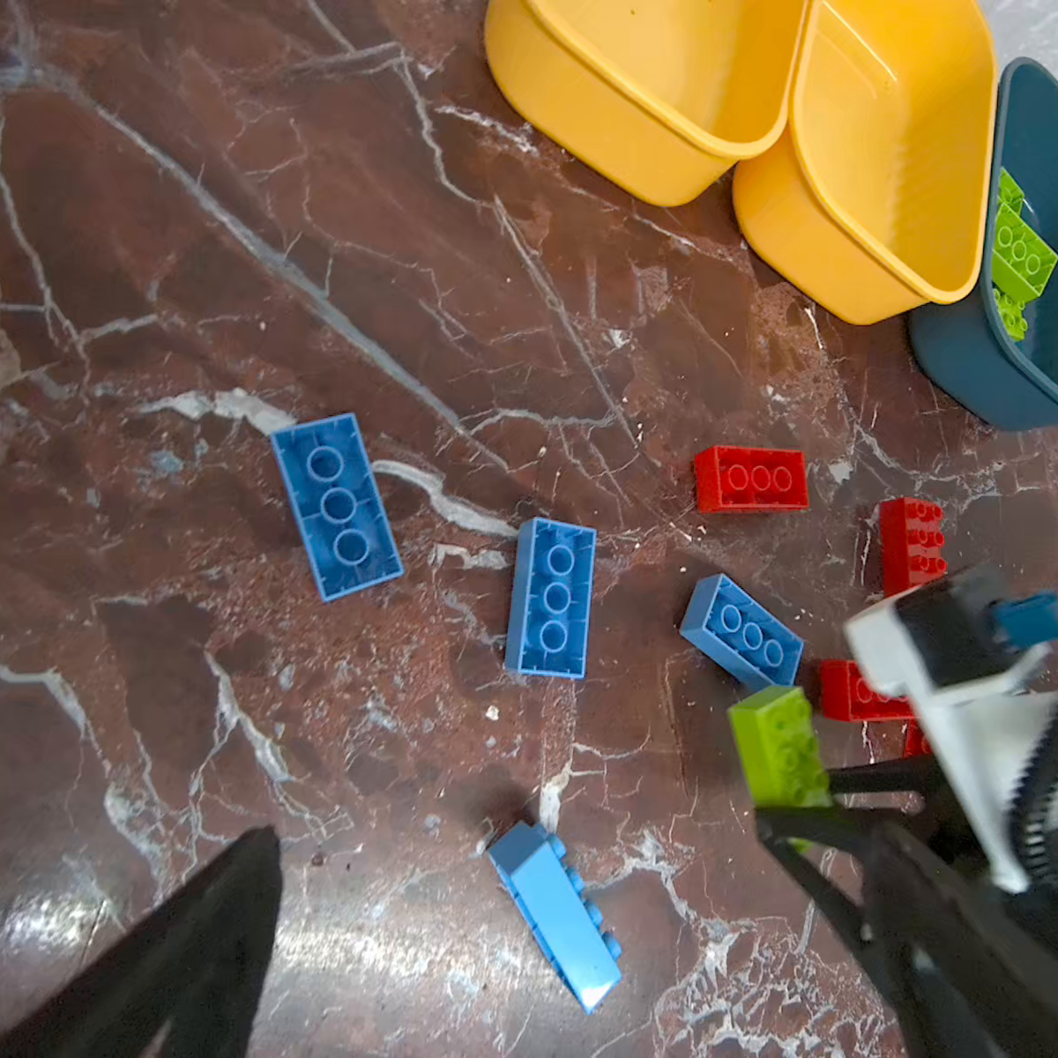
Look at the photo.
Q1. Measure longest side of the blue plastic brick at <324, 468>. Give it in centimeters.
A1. about 6.5cm

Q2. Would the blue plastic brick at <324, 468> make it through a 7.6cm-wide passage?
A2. yes

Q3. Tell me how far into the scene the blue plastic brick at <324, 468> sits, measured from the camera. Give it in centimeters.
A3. about 23.9cm

